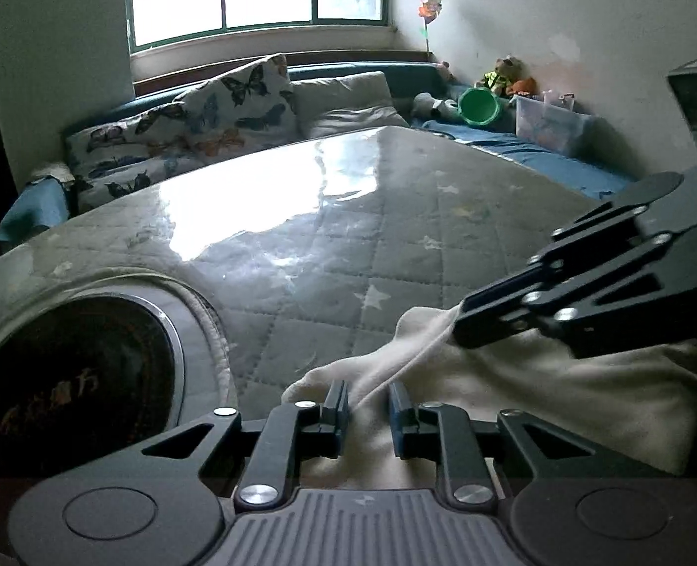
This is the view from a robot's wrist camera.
nearer of the point at (263, 229) and the point at (533, 474) - The point at (533, 474).
the point at (145, 185) camera distance - 1.33 meters.
distance from camera to the point at (577, 95) - 1.60 meters.
depth to the point at (271, 30) - 2.16 meters.
Euclidean the point at (145, 185)–the point at (215, 75) - 0.98 meters.
